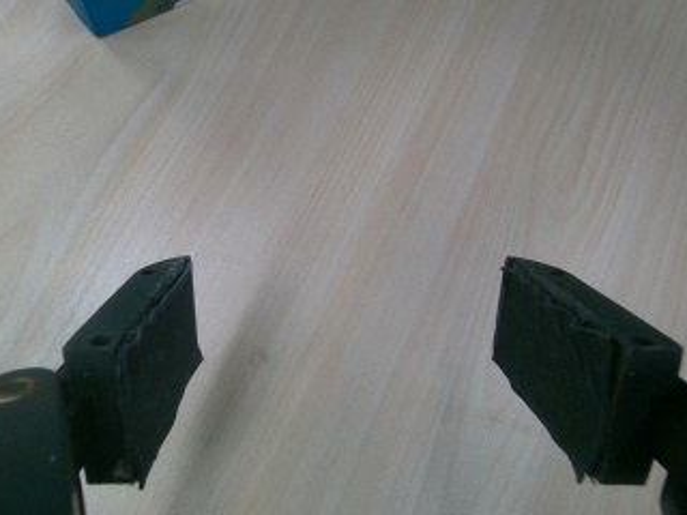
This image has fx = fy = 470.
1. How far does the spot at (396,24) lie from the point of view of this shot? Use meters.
Close to 0.198 m.
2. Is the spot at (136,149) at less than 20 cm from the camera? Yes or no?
Yes
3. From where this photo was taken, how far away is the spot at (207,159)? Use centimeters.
Somewhere near 16.4 cm.
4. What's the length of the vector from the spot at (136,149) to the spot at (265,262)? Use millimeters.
Straight line: 61 mm.
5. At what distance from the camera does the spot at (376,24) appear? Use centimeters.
19.6 cm.
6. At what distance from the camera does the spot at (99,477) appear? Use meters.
Its depth is about 0.065 m.
